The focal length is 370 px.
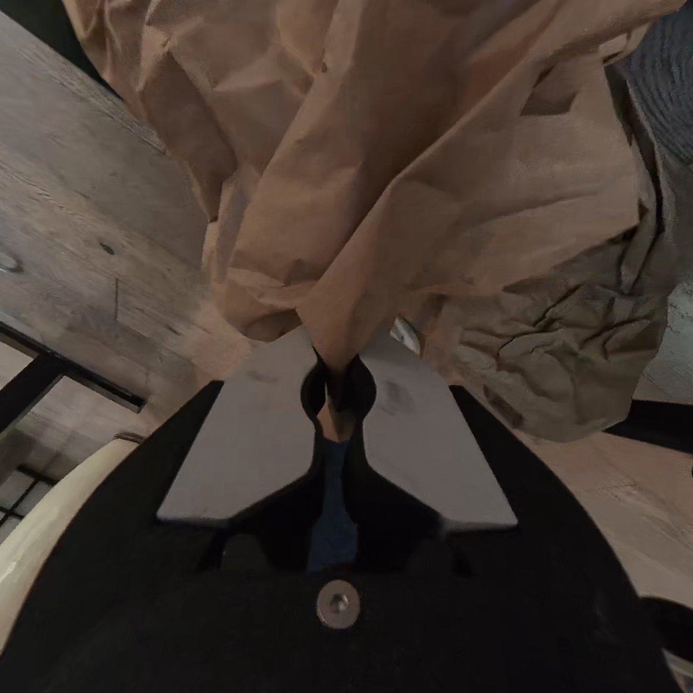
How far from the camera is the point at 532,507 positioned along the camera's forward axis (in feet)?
0.22

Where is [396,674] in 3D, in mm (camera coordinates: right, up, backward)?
(6, -39, -44)

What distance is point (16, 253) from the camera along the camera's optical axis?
75.0 cm

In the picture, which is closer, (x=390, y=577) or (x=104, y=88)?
(x=390, y=577)

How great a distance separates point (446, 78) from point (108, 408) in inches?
61.99

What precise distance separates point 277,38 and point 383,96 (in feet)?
0.16

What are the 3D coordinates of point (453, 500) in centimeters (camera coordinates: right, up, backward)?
(1.9, -2.8, -6.8)

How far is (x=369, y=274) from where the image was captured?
0.09m

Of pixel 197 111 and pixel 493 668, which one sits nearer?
pixel 493 668

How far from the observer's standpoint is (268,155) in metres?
0.12

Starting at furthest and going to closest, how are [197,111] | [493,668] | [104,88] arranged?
[104,88] → [197,111] → [493,668]

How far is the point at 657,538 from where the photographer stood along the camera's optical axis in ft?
2.69

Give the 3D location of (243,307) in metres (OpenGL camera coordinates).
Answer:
(-0.033, 0.013, -0.117)

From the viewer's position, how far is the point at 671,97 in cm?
29.6

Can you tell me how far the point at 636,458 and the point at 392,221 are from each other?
2.535ft

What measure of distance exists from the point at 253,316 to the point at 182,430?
0.161 feet

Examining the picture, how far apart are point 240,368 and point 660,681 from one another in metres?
0.09

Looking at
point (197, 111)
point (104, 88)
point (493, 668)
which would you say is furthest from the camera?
point (104, 88)

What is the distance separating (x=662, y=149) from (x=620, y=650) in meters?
0.41

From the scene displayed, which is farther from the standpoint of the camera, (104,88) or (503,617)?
(104,88)

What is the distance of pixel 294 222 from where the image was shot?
3.90 inches

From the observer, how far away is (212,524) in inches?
2.44

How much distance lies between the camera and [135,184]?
515 millimetres
